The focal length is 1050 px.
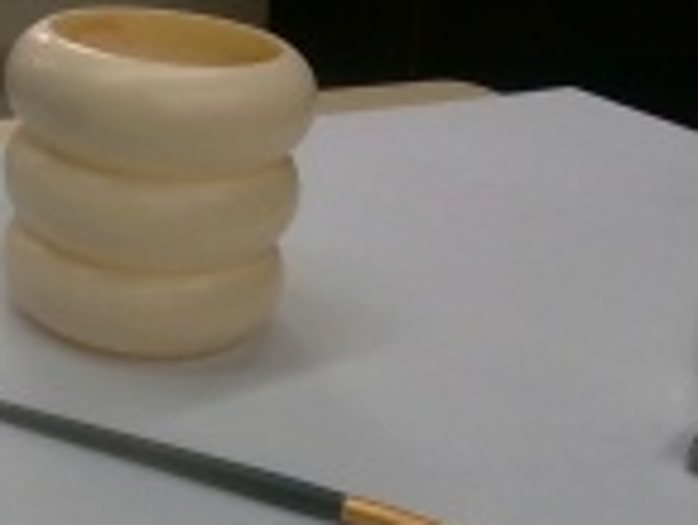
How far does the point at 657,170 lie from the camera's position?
0.648 m

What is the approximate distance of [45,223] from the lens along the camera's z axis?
12.92 inches

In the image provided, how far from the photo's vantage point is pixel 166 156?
1.032 feet

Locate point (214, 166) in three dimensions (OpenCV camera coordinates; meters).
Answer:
(-0.042, -0.029, 0.322)

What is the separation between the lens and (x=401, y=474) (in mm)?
316

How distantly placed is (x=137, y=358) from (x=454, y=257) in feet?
0.587

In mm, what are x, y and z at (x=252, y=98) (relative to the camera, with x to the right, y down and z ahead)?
(-30, -49, 324)

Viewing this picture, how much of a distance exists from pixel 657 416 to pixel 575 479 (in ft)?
0.196

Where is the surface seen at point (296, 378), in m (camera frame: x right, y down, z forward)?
(-0.019, 0.039, 0.355)

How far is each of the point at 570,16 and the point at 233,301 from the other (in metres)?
1.195

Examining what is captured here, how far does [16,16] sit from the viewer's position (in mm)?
1691

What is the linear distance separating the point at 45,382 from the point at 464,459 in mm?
133

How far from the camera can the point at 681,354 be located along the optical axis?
1.411 ft

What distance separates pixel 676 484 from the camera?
342 mm

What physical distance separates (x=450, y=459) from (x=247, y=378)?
0.232 feet

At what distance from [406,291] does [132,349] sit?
0.136 m

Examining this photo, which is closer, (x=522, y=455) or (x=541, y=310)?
(x=522, y=455)

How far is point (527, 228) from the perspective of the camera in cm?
52.7

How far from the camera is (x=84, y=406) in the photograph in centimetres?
31.3
